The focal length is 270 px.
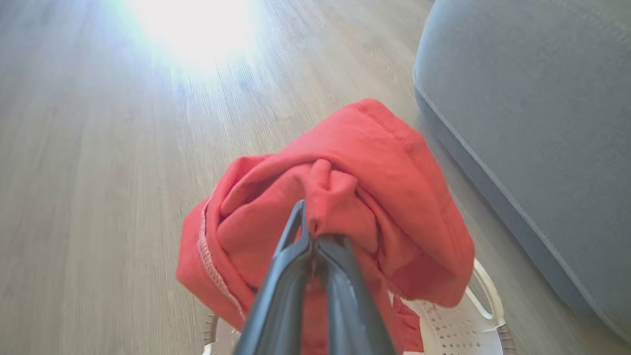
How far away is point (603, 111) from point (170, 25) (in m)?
1.200

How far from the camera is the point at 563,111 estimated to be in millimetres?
271

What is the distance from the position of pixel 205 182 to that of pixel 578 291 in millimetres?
644

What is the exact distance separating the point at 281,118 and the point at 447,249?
60.9 centimetres

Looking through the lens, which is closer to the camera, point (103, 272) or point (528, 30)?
point (528, 30)

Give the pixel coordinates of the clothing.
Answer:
[358, 166]

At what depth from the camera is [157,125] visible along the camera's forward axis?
2.270ft

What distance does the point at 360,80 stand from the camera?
0.733 m

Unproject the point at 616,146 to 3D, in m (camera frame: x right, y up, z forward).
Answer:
(0.290, 0.030, 0.233)

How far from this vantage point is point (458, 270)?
0.370ft

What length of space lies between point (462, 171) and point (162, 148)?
688 millimetres

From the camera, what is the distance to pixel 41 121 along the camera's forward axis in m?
0.737

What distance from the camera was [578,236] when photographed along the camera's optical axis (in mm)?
289

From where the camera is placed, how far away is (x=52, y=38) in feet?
3.253

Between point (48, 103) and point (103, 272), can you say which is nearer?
point (103, 272)

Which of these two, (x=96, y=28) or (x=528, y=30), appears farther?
(x=96, y=28)

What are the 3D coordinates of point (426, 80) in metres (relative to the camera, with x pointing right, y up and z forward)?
(0.202, 0.177, 0.478)

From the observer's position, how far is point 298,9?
966 mm
